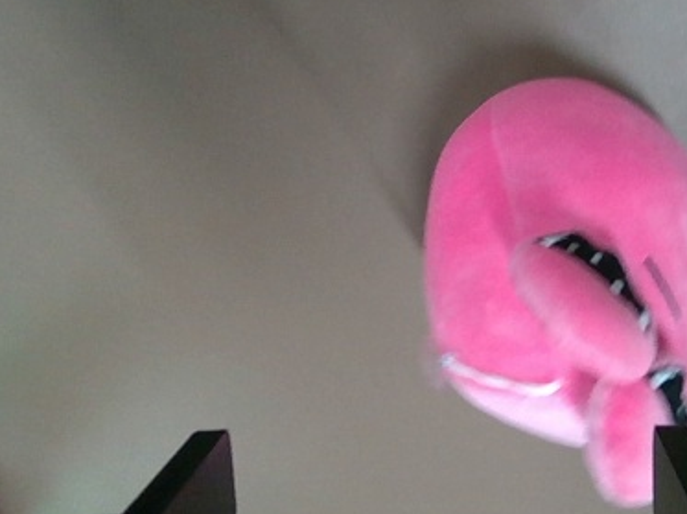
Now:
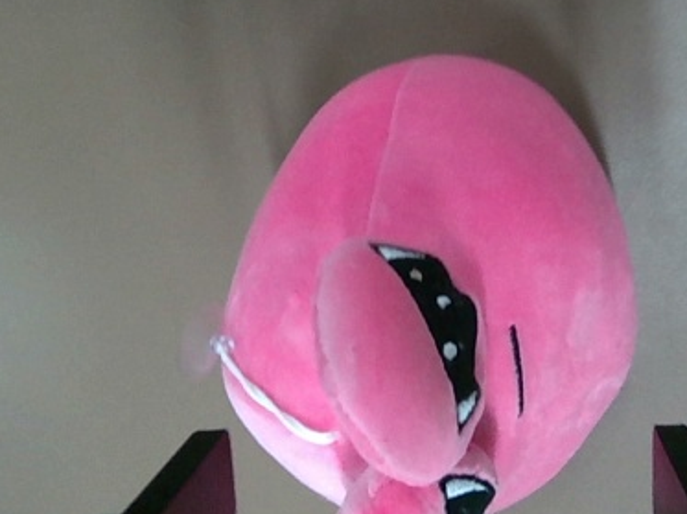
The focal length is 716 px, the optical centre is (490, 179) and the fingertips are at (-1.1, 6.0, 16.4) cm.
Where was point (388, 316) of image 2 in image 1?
[573, 276]
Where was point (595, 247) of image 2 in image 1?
[679, 179]
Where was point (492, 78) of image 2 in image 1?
[549, 90]
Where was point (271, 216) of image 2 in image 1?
[443, 256]
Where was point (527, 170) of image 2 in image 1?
[608, 146]
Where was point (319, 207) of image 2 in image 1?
[477, 234]
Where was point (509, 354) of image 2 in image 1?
[651, 280]
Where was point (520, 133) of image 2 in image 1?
[590, 122]
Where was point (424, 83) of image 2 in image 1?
[507, 117]
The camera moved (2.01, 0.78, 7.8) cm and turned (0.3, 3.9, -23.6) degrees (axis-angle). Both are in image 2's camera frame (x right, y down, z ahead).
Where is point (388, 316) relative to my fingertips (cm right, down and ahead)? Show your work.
Match in image 1: (573, 276)
Lens distortion: small
With the camera's turn undone = (573, 276) rotated by (-0.3, -3.9, 23.6) degrees = (479, 295)
Parallax in x = 479 − 388 = 91 px
Pixels from centre = 479 − 490 = -11 px
Depth = (focal length × move right − pixels from centre × move ahead) ÷ parallax = (716 × 2.01 − (-11) × 7.8) ÷ 91 = (1439.16 − (-85.8)) ÷ 91 = 1524.96 ÷ 91 = 16.8 cm
Right of the camera = (x − centre x) × depth ÷ focal length = (388 − 490) × 16.8 ÷ 716 = -2.4 cm
Down from the camera = (y − centre y) × depth ÷ focal length = (316 − 179) × 16.8 ÷ 716 = 3.2 cm
Offset = (right, down, depth) − fingertips = (-2.4, 3.2, 16.8) − (-1.1, 6.0, 16.4) = (-1.3, -2.8, 0.4) cm
Between the fingers? no
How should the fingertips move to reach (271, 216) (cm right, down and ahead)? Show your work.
Match in image 1: (443, 256)
Lens distortion: small
With the camera's turn undone = (443, 256) rotated by (-0.3, -3.9, 23.6) degrees = (367, 225)
Parallax in x = 367 − 271 = 96 px
Pixels from centre = 367 − 490 = -123 px
Depth = (focal length × move right − pixels from centre × move ahead) ÷ parallax = (716 × 2.01 − (-123) × 7.8) ÷ 96 = (1439.16 − (-959.4)) ÷ 96 = 2398.56 ÷ 96 = 25.0 cm
Right of the camera = (x − centre x) × depth ÷ focal length = (271 − 490) × 25.0 ÷ 716 = -7.6 cm
Down from the camera = (y − centre y) × depth ÷ focal length = (216 − 179) × 25.0 ÷ 716 = 1.3 cm
Offset = (right, down, depth) − fingertips = (-7.6, 1.3, 25.0) − (-1.1, 6.0, 16.4) = (-6.5, -4.7, 8.6) cm
Between the fingers? no
